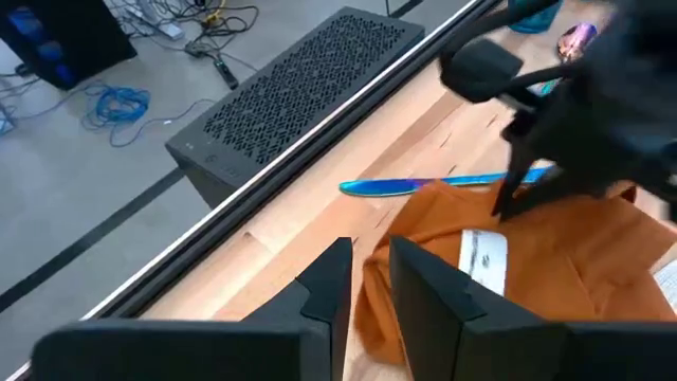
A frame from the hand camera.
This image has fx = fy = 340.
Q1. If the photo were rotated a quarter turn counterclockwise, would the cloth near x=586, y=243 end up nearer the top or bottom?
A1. Top.

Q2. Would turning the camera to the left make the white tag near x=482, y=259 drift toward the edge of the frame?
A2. Yes.

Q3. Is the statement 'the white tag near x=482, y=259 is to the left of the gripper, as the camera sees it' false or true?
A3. False.

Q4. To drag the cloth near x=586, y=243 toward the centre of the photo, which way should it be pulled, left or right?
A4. Left.

